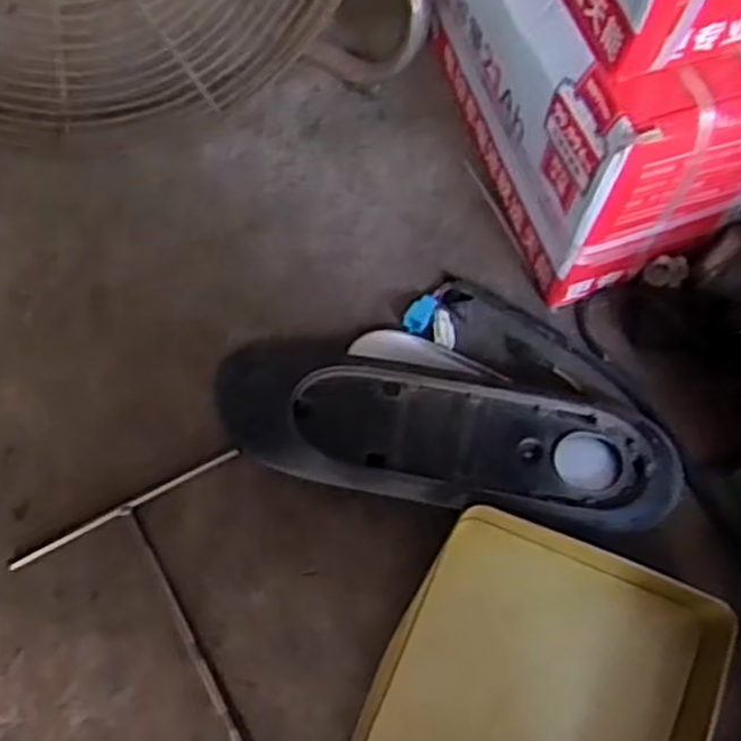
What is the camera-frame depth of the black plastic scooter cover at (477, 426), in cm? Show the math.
Edges: (214, 384), (681, 499)
True span parallel to the image plane ≈ 38.1 cm
Span in the image = √((681 - 214)² + (499 - 384)²) = 481 px
Focal length ≈ 810 px
Depth = focal length · true span / span in the image = 810 · 38.1 / 481 = 64.2 cm
